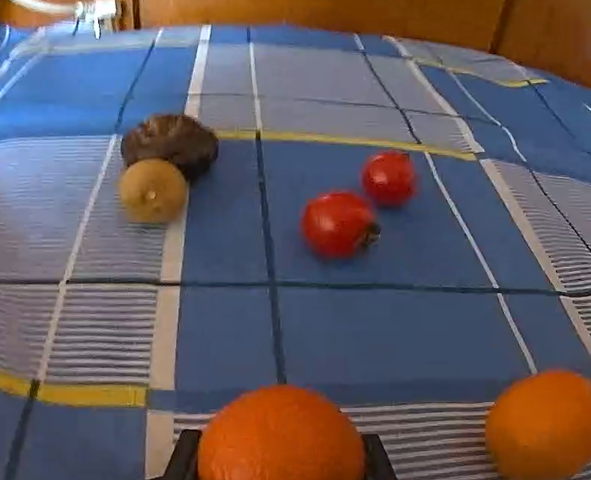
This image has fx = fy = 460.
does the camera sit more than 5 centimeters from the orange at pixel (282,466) Yes
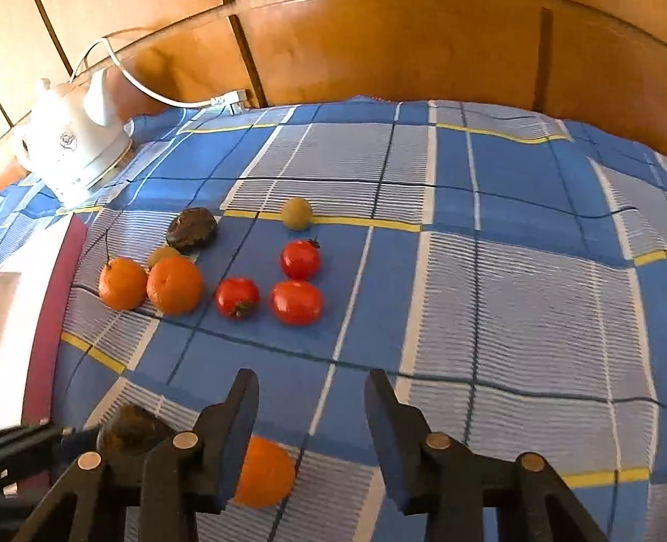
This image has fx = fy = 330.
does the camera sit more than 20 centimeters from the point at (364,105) Yes
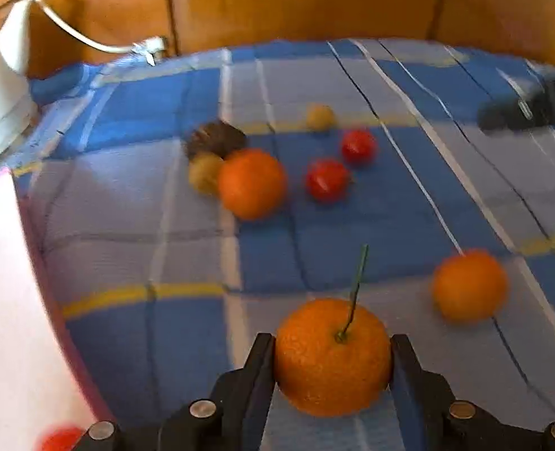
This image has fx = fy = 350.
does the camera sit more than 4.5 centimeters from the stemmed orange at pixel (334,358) Yes
